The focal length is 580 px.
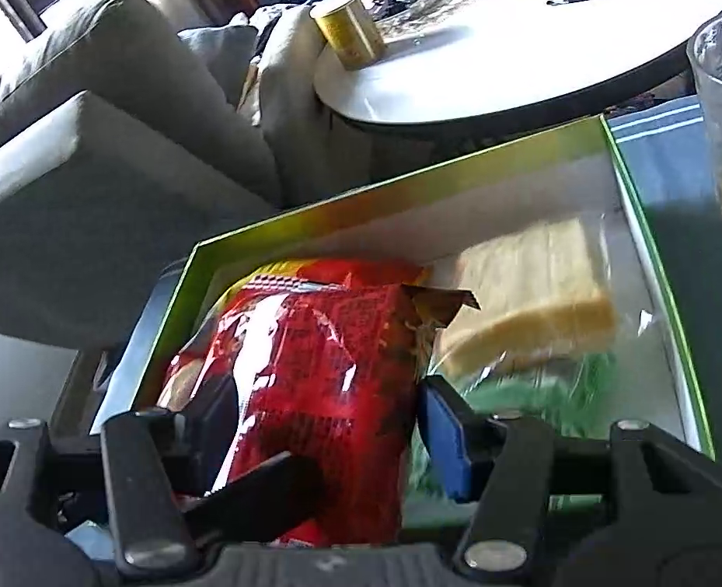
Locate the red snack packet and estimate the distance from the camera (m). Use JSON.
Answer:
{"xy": [313, 393], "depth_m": 0.129}

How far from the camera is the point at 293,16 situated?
944 millimetres

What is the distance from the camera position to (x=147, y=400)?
11.93 inches

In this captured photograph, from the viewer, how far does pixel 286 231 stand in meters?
0.360

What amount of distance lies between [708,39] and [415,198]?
0.187 m

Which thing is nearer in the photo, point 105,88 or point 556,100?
point 105,88

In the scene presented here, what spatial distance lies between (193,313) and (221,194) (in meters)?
0.329

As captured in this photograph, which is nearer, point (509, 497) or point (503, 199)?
point (509, 497)

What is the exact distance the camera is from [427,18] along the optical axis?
2.965 ft

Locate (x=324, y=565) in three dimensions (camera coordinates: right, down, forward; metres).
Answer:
(-0.004, 0.030, 0.058)

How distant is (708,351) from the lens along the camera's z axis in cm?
23.6

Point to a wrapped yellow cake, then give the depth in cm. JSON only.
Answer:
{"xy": [538, 300], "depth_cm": 23.0}

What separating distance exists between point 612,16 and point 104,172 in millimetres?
645

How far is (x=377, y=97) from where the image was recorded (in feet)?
2.594

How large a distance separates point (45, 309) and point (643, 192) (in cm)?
78.5

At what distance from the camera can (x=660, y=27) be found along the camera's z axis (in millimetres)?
582

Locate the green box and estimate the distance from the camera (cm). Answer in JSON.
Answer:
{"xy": [663, 292], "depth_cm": 20.2}

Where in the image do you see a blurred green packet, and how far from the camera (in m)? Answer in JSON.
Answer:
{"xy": [546, 393], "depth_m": 0.221}

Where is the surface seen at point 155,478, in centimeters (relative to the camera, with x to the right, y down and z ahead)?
(-2.8, 2.6, 7.4)

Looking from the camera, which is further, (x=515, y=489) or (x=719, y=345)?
(x=719, y=345)

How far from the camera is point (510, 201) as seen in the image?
321 mm
